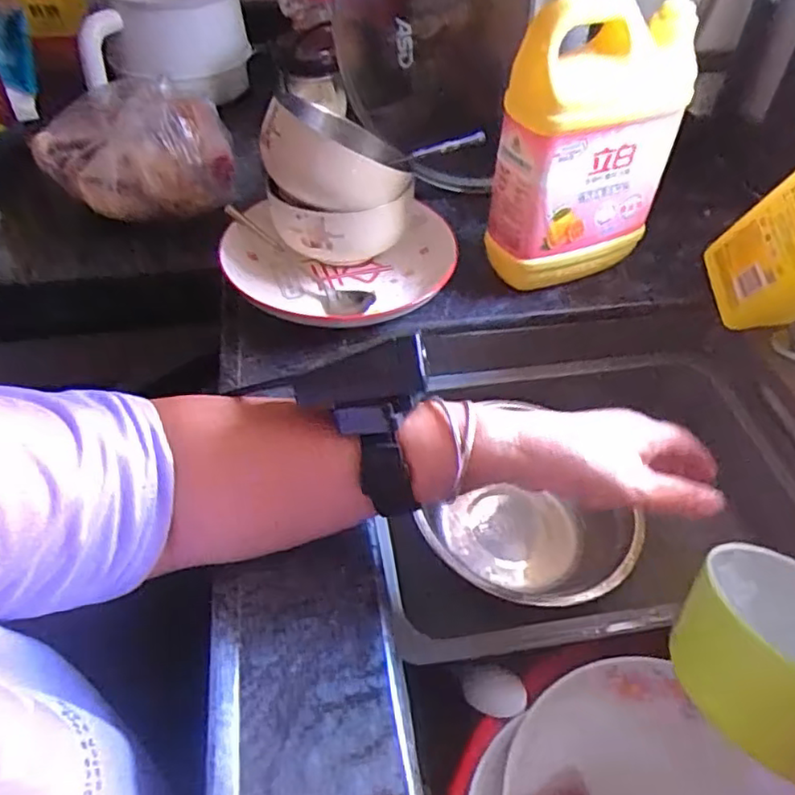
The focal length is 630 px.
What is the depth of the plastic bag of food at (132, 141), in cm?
57.8
